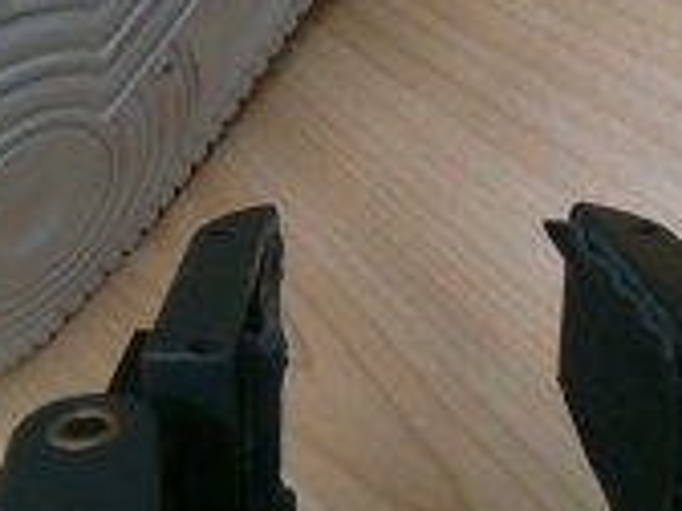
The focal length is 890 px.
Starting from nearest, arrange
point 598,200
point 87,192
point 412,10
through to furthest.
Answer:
point 87,192 < point 598,200 < point 412,10

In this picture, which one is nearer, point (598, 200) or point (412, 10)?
point (598, 200)

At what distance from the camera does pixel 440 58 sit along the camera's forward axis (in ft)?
0.588

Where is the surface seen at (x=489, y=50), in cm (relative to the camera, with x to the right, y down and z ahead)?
(3.0, -4.2, 17.8)

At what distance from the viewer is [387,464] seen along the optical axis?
0.153 metres

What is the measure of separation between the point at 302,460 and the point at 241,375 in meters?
0.087

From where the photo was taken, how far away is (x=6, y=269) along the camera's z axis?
0.452 feet

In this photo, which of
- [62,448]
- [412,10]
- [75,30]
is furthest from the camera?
[412,10]

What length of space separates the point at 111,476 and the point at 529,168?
122 mm

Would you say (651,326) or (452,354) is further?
(452,354)

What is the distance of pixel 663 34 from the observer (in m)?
0.174

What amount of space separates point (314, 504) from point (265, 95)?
0.082m

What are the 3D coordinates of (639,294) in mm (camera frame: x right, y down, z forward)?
(27, 3, 79)

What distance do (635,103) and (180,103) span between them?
0.087 metres

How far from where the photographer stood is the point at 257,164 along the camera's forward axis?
17.7 cm

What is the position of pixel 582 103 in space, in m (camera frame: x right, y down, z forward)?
(0.047, -0.030, 0.171)

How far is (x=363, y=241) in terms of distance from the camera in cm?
16.8

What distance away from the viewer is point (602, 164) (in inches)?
6.56

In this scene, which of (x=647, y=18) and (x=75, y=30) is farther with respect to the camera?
(x=647, y=18)

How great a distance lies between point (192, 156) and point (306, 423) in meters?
0.055

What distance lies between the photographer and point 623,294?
0.263 feet

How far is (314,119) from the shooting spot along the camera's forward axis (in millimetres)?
179

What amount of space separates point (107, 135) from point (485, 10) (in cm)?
8.6
